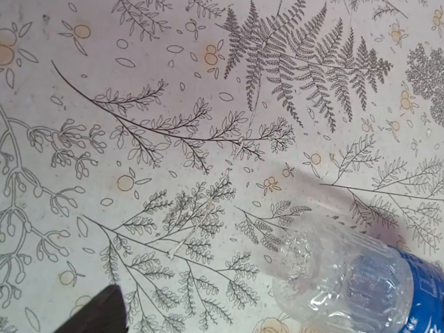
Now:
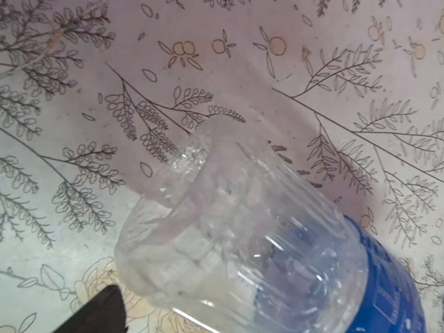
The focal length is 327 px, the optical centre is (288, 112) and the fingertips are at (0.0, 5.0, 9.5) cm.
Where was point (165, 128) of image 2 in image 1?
[271, 230]
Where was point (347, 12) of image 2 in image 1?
[347, 123]
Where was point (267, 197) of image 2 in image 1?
[349, 249]
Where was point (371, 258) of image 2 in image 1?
[411, 264]
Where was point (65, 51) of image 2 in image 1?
[215, 208]
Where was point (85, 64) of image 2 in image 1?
[225, 211]
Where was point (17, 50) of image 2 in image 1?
[194, 217]
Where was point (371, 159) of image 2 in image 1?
[390, 203]
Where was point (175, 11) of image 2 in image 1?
[260, 164]
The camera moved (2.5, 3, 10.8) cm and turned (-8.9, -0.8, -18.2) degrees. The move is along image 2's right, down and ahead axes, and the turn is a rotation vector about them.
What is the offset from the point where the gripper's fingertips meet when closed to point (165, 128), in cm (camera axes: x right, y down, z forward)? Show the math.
Same point in image 1: (271, 230)
Lens distortion: small
With the camera's turn undone = (271, 230) rotated by (8.9, 0.8, 18.2) degrees = (249, 166)
Shift in x = 249 − 165 = 84 px
Pixels from centre = 249 − 288 = -39 px
Depth = (focal length × move right − pixels from centre × move ahead) ÷ shift = (327 × 2.5 − (-39) × 10.8) ÷ 84 = (817.5 − (-421.2)) ÷ 84 = 1238.7 ÷ 84 = 14.7 cm
Right of the camera = (x − centre x) × depth ÷ focal length = (165 − 288) × 14.7 ÷ 327 = -5.5 cm
Down from the camera = (y − centre y) × depth ÷ focal length = (128 − 112) × 14.7 ÷ 327 = 0.7 cm
Offset = (right, down, depth) − fingertips = (-5.5, 0.7, 14.7) − (0.0, 5.0, 9.5) = (-5.5, -4.3, 5.2) cm
Between the fingers? no
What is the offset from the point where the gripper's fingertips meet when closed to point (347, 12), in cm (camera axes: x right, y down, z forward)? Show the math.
Same point in image 1: (347, 123)
Lens distortion: small, but non-square pixels can throw off triangulation
Estimated depth ≈ 16.7 cm
Right of the camera ≈ 3.0 cm
Down from the camera ≈ -4.8 cm
Offset = (right, down, depth) − fingertips = (3.0, -4.8, 16.7) − (0.0, 5.0, 9.5) = (3.0, -9.8, 7.2) cm
Between the fingers? no
